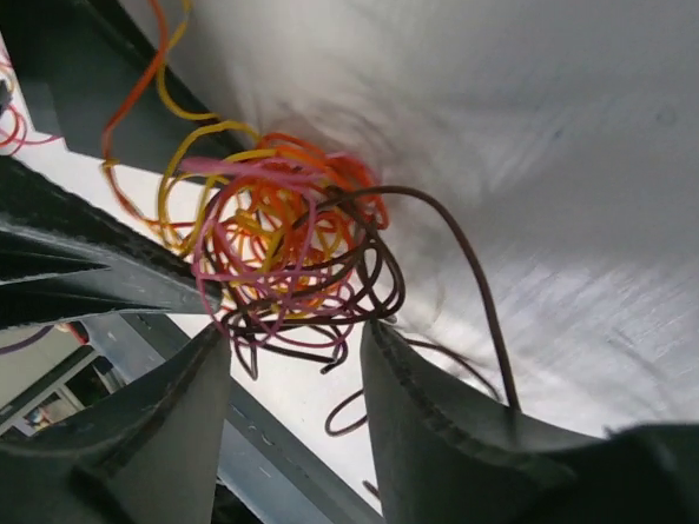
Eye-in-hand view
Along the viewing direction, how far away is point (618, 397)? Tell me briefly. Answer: The z-distance from the camera to point (618, 397) is 14.1 centimetres.
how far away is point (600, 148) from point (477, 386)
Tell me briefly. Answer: As the crow flies, point (477, 386) to point (600, 148) is 9.9 centimetres.
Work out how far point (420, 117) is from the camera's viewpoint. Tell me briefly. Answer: The z-distance from the camera to point (420, 117) is 12.2 centimetres.
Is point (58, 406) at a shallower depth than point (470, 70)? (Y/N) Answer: N
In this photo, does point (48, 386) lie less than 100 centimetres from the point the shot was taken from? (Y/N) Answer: N
